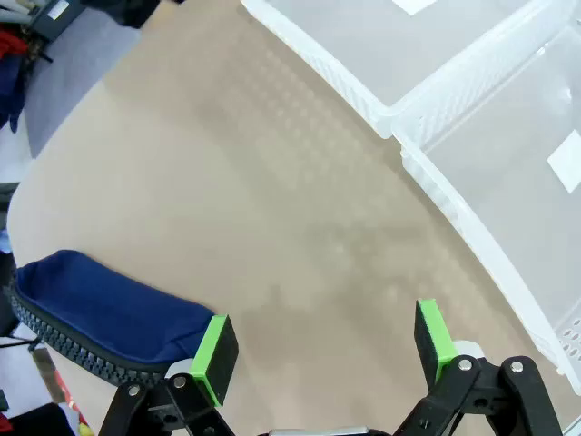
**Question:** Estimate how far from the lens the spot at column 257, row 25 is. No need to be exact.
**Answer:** 28 cm

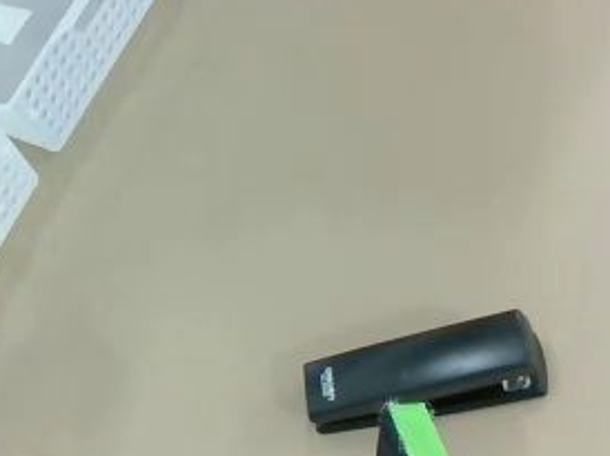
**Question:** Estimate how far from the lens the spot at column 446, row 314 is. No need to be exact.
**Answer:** 43 cm

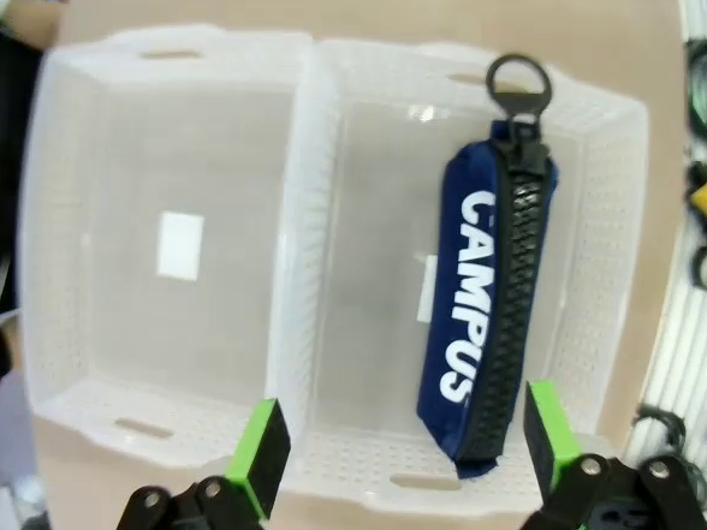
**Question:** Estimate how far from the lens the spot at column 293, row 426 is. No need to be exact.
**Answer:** 29 cm

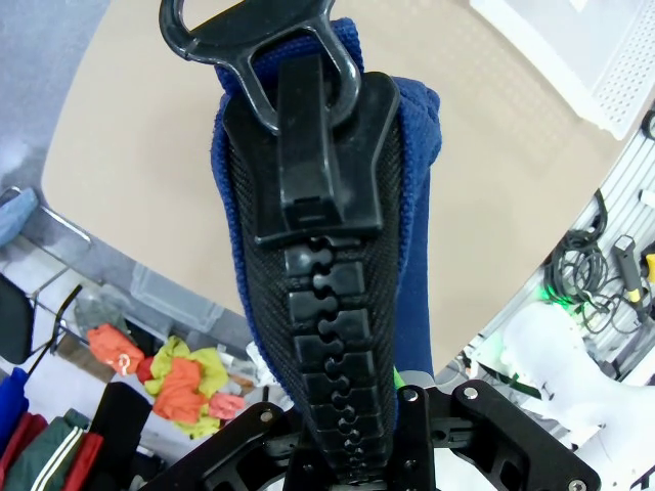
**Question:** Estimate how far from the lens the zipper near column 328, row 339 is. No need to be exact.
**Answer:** 6 cm

